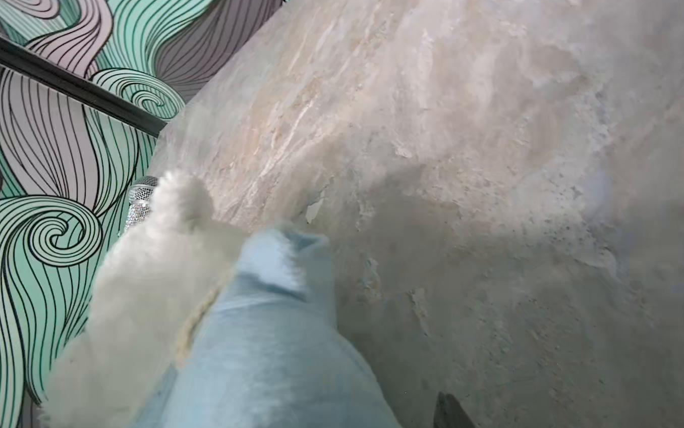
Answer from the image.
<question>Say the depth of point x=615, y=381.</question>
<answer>10.5 cm.</answer>
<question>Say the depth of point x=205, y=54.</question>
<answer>61.2 cm.</answer>
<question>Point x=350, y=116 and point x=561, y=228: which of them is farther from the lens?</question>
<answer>Point x=350, y=116.</answer>
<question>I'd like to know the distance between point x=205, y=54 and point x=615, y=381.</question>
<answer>67.6 cm.</answer>
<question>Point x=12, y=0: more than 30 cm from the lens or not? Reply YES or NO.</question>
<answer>YES.</answer>
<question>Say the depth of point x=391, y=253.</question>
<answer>19.2 cm.</answer>
